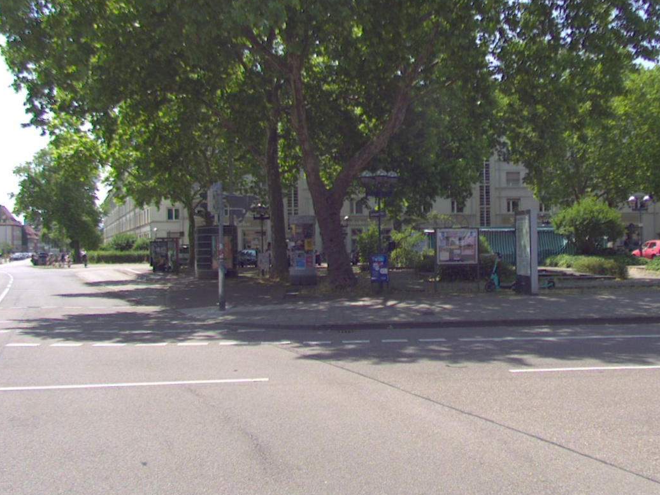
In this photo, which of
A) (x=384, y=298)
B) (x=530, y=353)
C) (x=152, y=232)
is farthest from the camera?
(x=152, y=232)

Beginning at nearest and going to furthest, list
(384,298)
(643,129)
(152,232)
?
(384,298), (643,129), (152,232)

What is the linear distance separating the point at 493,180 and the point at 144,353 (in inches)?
2567

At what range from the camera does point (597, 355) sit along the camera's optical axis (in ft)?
31.4

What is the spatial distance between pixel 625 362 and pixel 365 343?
457 cm

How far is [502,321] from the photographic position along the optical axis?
13.9m

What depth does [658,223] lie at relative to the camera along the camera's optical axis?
7166 centimetres

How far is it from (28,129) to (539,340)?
24974mm

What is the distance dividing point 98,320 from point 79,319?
0.85 m

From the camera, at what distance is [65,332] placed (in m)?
13.9

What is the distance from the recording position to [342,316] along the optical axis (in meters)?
15.6

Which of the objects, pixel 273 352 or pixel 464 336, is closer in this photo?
pixel 273 352

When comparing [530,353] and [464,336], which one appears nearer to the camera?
[530,353]

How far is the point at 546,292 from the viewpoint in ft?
63.5

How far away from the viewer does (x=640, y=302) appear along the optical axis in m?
17.0

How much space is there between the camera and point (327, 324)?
13826 mm

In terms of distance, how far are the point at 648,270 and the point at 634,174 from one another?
50.6 ft

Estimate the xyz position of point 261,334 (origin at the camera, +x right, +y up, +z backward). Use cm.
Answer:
(-140, -178, -1343)

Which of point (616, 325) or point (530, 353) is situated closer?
point (530, 353)

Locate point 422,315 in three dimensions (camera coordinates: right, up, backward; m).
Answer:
(2.26, -1.60, -15.37)

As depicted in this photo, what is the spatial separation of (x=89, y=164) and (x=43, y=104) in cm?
1064

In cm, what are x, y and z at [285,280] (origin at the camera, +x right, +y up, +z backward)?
(-199, -145, -2907)

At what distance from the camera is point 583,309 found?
15.6 metres
